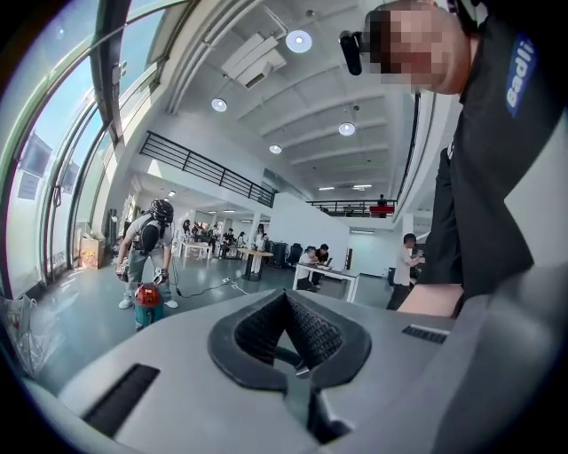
Input: The surface at (x=263, y=245) is how far from the camera (m)?
Output: about 3.98 metres
Input: Which has the larger distance to the camera, the surface at (x=395, y=227) or the surface at (x=382, y=164)?
Output: the surface at (x=382, y=164)
Input: Which of the surface at (x=230, y=139) and the surface at (x=359, y=263) is at the front, depth-wise?
Output: the surface at (x=230, y=139)
Input: Looking at this photo, what's the depth of the surface at (x=209, y=191) (m)?
Output: about 4.57 metres
Input: What's the z-distance of the surface at (x=177, y=172) from the camera (m)?
Output: about 3.60 metres
Input: Now find how far the surface at (x=177, y=172) is from the surface at (x=395, y=227). (Unit: m)
Output: about 8.49 metres
Input: What is the direct line distance between the surface at (x=263, y=245) and the surface at (x=382, y=164) (m)?
Output: about 7.59 metres
